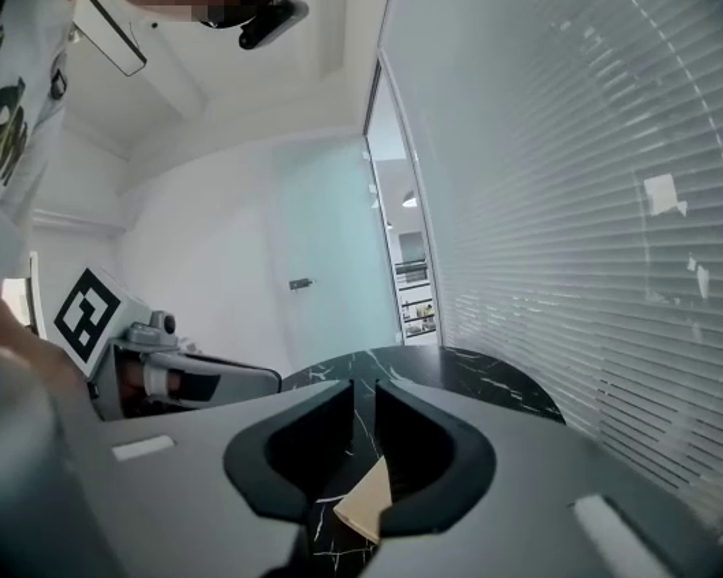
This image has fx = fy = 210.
Depth to the spot at pixel column 354, row 190, please.
A. 3.3 feet
B. 5.8 feet
-> B. 5.8 feet
The spot at pixel column 515, row 384 vs the spot at pixel column 320, row 213: is the first one nearer the camera?
A. Yes
B. No
-> A. Yes
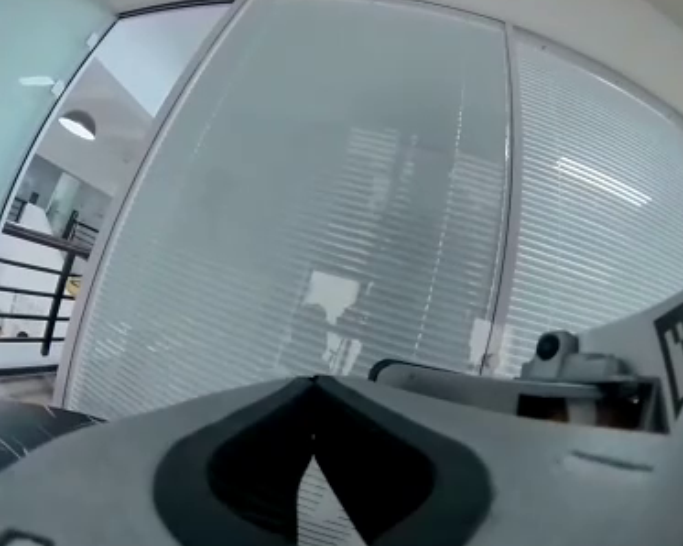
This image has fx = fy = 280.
Depth to the spot at pixel column 328, row 174, please.
A. 1.6 feet
B. 0.8 feet
C. 2.3 feet
D. 1.1 feet
-> C. 2.3 feet
